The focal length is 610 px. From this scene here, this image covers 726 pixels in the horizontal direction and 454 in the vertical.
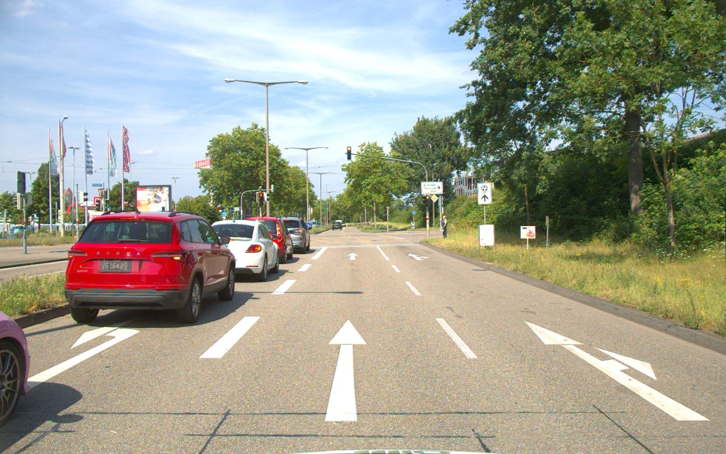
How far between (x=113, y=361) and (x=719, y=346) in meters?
7.09

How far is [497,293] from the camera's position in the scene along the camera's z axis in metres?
13.3

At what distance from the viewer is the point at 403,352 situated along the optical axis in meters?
7.22

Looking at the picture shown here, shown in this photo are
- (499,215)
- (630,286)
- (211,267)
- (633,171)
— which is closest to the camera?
(211,267)

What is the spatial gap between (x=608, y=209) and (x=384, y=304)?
883 inches

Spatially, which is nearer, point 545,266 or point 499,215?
point 545,266

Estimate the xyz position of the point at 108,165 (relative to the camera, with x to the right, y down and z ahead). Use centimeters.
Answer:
(-3142, -661, 7376)

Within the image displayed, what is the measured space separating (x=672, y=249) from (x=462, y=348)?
12.1 meters

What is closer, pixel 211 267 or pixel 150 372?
pixel 150 372

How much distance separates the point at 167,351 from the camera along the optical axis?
7.10 m

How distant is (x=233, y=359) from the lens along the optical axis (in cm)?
676

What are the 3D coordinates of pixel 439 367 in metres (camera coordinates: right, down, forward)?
(0.75, 1.45, 6.44)

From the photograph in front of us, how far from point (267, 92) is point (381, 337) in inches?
1331

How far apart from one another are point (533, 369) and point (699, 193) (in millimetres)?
16812

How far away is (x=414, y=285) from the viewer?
48.1 ft

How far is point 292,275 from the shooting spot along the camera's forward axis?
16961 millimetres

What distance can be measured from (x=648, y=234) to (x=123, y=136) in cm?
6064

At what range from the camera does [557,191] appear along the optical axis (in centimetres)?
3562

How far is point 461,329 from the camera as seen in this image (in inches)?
342

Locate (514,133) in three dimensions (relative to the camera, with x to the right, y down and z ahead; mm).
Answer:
(6383, -3767, 26874)

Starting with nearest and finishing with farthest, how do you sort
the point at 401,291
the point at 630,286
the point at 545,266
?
1. the point at 630,286
2. the point at 401,291
3. the point at 545,266

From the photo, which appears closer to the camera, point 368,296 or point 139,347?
point 139,347

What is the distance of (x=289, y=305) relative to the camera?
1106cm
